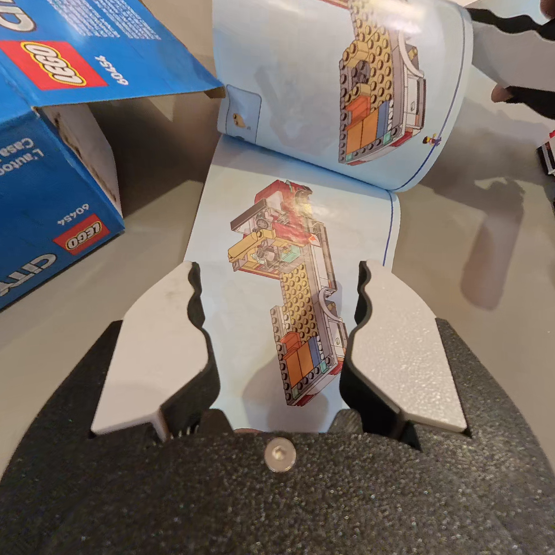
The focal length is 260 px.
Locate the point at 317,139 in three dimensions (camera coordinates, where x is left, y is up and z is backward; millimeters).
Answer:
(-22, 77, -145)

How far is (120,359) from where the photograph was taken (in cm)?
7.4

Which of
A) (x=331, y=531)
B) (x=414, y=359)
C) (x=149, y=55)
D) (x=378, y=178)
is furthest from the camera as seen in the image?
(x=378, y=178)

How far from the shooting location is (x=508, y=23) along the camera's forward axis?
5.20 inches

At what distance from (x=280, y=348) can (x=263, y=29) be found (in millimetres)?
150

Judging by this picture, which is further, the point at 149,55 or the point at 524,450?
the point at 149,55

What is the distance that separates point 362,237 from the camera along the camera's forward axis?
0.17 metres

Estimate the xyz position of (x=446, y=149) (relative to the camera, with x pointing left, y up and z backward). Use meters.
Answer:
(-0.153, 0.116, -0.232)

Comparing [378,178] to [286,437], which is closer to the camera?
[286,437]

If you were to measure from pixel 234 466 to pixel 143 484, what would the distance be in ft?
0.05

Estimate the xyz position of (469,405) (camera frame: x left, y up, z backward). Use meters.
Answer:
(-0.046, -0.031, -0.061)

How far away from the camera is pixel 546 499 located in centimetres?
4.6

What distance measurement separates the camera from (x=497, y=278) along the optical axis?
0.669 ft

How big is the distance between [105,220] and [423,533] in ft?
0.50

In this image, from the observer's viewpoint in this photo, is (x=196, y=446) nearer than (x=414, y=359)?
Yes

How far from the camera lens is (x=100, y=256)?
5.50 inches

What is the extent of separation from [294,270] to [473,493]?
120mm

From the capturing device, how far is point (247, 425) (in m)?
0.13

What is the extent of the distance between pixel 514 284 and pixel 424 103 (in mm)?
169

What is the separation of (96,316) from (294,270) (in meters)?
0.11

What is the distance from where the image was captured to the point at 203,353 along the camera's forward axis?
0.07 metres

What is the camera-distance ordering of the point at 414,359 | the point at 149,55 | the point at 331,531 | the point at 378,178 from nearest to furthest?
the point at 331,531 < the point at 414,359 < the point at 149,55 < the point at 378,178

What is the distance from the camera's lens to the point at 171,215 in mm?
155
